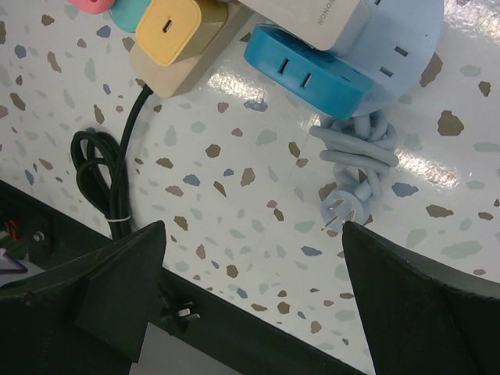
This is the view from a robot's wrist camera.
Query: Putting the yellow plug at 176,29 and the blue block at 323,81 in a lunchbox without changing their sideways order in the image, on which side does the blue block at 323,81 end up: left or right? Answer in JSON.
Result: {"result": "right"}
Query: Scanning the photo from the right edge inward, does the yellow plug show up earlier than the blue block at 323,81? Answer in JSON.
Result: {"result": "no"}
